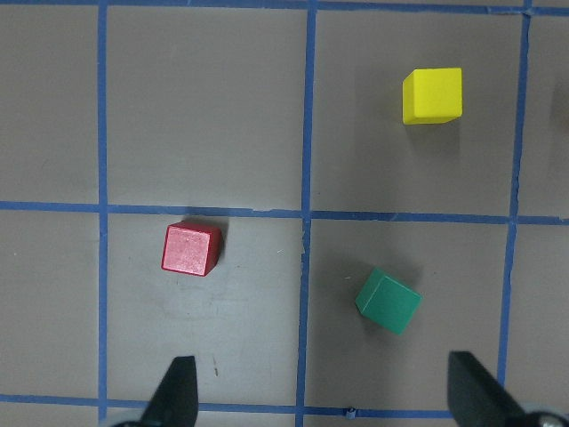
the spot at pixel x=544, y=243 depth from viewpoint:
489 millimeters
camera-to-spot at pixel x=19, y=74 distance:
476 millimeters
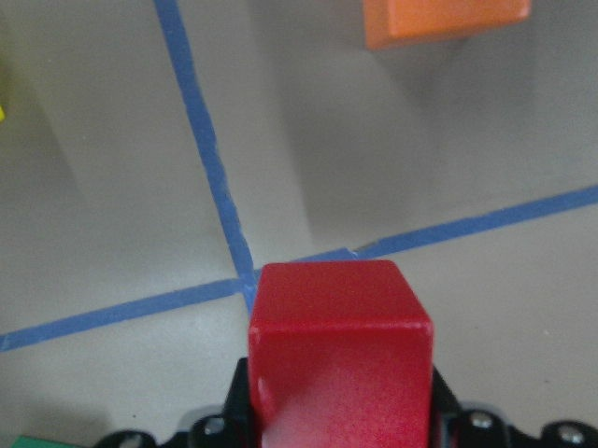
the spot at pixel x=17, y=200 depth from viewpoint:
211 millimeters
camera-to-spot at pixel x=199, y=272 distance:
226 millimeters
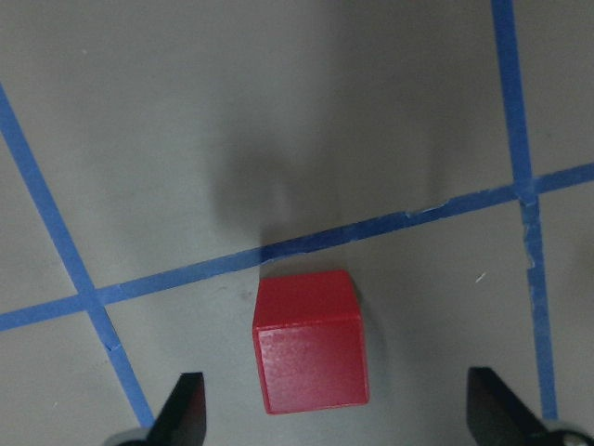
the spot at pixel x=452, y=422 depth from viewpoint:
277 millimeters
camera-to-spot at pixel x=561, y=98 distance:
218 millimeters
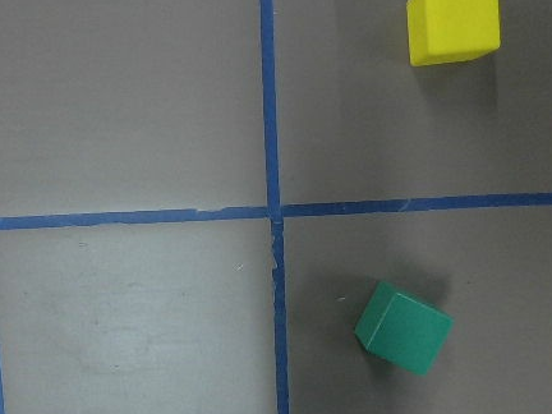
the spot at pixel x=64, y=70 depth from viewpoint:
461 millimeters
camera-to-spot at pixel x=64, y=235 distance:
476 millimeters
